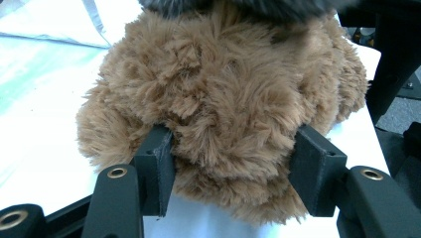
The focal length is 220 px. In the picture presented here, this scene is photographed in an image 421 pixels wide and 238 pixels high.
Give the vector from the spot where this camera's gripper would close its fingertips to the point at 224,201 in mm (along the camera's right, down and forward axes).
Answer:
(-4, 28, -22)

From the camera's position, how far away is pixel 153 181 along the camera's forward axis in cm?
7.0

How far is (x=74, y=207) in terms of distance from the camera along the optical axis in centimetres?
6.0

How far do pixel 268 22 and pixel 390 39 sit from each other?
0.385m

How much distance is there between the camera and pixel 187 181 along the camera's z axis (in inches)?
3.66

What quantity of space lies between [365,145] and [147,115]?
0.199 metres

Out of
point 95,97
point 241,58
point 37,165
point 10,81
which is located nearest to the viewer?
point 241,58

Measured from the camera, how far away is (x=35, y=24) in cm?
30.7

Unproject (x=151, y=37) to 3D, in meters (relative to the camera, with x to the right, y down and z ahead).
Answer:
(-0.024, -0.033, 0.087)

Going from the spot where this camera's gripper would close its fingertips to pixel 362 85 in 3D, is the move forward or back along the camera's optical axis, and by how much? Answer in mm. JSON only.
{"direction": "forward", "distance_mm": 54}

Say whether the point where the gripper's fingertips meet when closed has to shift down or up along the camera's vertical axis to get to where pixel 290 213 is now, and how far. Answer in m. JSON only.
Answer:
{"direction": "down", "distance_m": 0.036}

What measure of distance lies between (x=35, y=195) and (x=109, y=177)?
153mm

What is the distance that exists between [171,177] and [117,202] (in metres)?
0.033

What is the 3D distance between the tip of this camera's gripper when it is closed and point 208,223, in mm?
79

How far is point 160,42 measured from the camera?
0.281 feet

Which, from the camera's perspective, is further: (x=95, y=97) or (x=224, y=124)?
(x=95, y=97)

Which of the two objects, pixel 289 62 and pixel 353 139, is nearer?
pixel 289 62

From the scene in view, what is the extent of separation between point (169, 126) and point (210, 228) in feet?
0.331

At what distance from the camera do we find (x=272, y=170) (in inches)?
3.31

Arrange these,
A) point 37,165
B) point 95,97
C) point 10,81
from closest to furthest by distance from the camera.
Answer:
1. point 95,97
2. point 37,165
3. point 10,81

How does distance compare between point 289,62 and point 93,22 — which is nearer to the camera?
point 289,62

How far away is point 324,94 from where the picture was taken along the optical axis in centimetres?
9.6

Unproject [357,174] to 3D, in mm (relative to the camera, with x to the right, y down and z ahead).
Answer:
(43, 16, 63)

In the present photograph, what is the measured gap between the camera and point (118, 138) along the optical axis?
0.327 feet

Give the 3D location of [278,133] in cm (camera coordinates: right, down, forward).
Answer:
(2.5, 0.5, 8.0)

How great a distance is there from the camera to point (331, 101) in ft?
0.325

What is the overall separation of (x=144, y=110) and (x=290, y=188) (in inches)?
2.82
